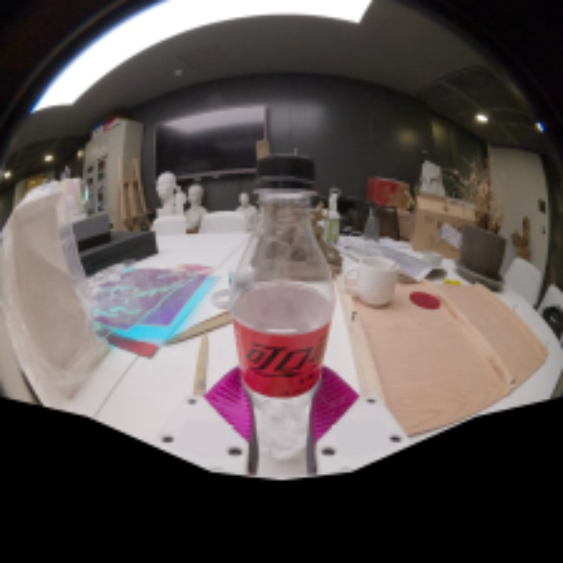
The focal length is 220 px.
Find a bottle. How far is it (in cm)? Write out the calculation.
Location: (282, 305)
Opposite edges: (232, 307), (333, 307)
Size in pixels = 333 - 232 = 101 px
Actual size ≈ 4.1 cm
Depth = focal length × actual size / size in pixels = 220 × 4.1 / 101 = 8.9 cm
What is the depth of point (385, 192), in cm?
195.7
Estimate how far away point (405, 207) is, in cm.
198.1
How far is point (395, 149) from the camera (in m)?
2.115
